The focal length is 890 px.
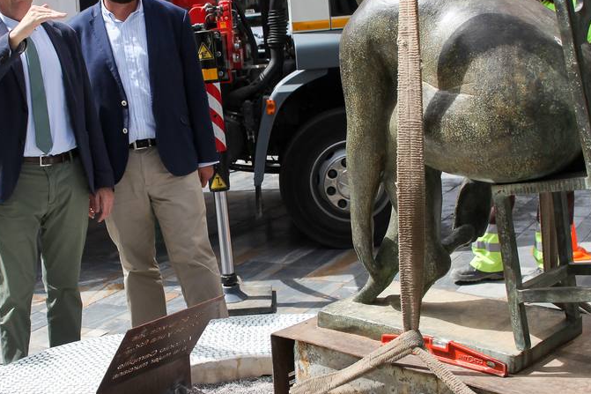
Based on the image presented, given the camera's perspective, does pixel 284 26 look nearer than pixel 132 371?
No

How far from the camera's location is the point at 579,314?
2.18 meters

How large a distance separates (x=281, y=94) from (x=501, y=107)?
3.77m

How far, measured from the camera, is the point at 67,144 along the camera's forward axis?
3466 mm

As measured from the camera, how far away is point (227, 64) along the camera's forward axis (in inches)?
236

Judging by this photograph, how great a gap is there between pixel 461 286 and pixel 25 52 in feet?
8.47

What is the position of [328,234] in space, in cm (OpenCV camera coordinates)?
(21, 25, 593)

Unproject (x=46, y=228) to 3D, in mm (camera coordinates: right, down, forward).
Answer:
(-1014, 129, 3545)

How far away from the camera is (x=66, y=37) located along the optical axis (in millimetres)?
3516

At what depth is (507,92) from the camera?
73.7 inches

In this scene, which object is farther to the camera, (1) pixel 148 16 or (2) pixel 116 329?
(2) pixel 116 329

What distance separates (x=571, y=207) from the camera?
2.62 metres

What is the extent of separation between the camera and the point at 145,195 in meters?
3.73

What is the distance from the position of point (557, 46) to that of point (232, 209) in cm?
562

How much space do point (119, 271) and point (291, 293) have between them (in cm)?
136

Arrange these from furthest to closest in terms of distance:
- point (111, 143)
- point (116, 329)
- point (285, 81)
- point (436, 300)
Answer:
point (285, 81) → point (116, 329) → point (111, 143) → point (436, 300)

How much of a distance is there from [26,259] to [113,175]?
0.48 metres

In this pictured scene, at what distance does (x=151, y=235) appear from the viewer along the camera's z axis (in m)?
3.79

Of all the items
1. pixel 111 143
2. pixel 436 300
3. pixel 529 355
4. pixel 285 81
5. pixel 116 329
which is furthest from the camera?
pixel 285 81

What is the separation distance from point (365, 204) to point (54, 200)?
5.41ft

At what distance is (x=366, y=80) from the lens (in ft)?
6.96

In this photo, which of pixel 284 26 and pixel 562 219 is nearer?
pixel 562 219

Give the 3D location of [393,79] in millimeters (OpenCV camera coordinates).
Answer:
(227, -276, 2125)
